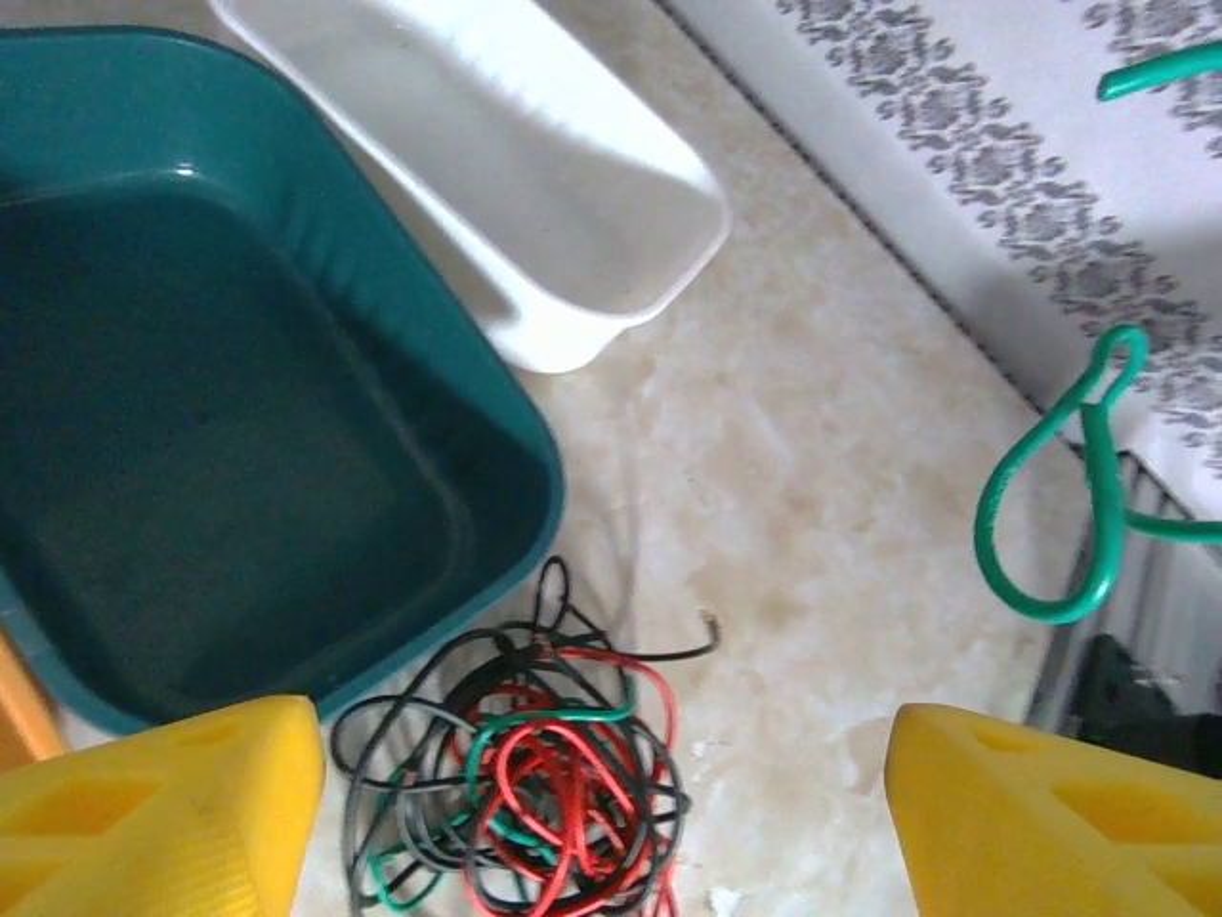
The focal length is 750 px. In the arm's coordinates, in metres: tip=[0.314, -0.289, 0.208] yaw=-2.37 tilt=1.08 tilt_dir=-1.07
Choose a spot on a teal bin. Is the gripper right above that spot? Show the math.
Teal bin: pixel (277, 469)
Going straight down, the gripper lands at: (335, 851)
Gap right in the picture ~ -0.046 m
Gap up in the picture ~ 0.128 m
Picture right, in the arm's axes = (cos(yaw), sin(yaw)) = (cos(-2.37), sin(-2.37)) = (-0.717, -0.697)
Picture up, in the arm's axes = (-sin(yaw), cos(yaw)) = (0.697, -0.717)
Move = gap right * picture right + gap up * picture up = -0.046 * (-0.717, -0.697) + 0.128 * (0.697, -0.717) = (0.122, -0.060) m
New position = tip + move = (0.314, -0.289) + (0.122, -0.060) = (0.436, -0.349) m
Length of the move = sqrt(0.122**2 + (-0.060)**2) = 0.136 m
Lined up (within 0.02 m)? 0.136 >= 0.02, so no
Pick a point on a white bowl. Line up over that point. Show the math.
White bowl: pixel (579, 205)
Going straight down, the gripper lands at: (335, 851)
Gap right in the picture ~ 0.072 m
Gap up in the picture ~ 0.335 m
Picture right, in the arm's axes = (cos(yaw), sin(yaw)) = (cos(-2.37), sin(-2.37)) = (-0.717, -0.697)
Picture up, in the arm's axes = (-sin(yaw), cos(yaw)) = (0.697, -0.717)
Move = gap right * picture right + gap up * picture up = 0.072 * (-0.717, -0.697) + 0.335 * (0.697, -0.717) = (0.182, -0.290) m
New position = tip + move = (0.314, -0.289) + (0.182, -0.290) = (0.496, -0.579) m
Length of the move = sqrt(0.182**2 + (-0.290)**2) = 0.342 m
Already lined up (within 0.02 m)? 0.342 >= 0.02, so no
